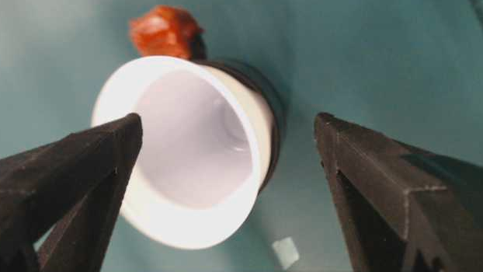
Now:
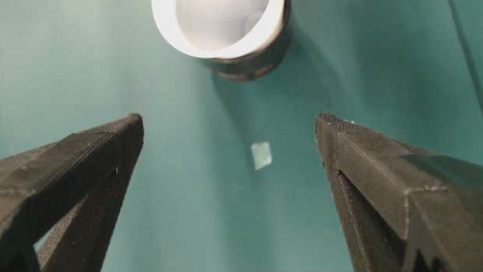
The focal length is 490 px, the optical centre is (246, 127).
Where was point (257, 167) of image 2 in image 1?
[285, 267]
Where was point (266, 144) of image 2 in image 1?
[288, 238]
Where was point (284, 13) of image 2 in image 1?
[275, 134]
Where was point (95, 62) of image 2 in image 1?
hidden
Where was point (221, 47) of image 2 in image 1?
[206, 163]
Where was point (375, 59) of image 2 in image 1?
[395, 113]
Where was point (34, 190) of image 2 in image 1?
on the gripper
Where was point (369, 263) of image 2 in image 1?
on the gripper
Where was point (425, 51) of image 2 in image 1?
[456, 89]
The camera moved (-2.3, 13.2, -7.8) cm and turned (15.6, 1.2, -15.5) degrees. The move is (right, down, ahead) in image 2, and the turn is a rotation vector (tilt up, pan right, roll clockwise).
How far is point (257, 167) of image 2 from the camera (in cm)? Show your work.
Match in image 1: (285, 267)
Lens distortion: small
With the camera's turn undone = (285, 267) rotated by (-15.6, -1.2, 15.5) degrees = (216, 431)
Parallax in y = 431 − 167 = 264 px
Pixels from centre = 431 − 127 = 304 px
Depth = (focal length × move down − pixels from centre × move ahead) / parallax = (490 × 13.2 − 304 × (-7.8)) / 264 = (6468 − (-2371.2)) / 264 = 8839.2 / 264 = 33.5 cm
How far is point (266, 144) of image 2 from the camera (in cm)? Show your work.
Match in image 1: (288, 238)
Lens distortion: small
With the camera's turn undone = (288, 238) rotated by (-15.6, -1.2, 15.5) degrees = (228, 397)
Parallax in y = 397 − 144 = 253 px
Pixels from centre = 397 − 127 = 270 px
Depth = (focal length × move down − pixels from centre × move ahead) / parallax = (490 × 13.2 − 270 × (-7.8)) / 253 = (6468 − (-2106)) / 253 = 8574 / 253 = 33.9 cm
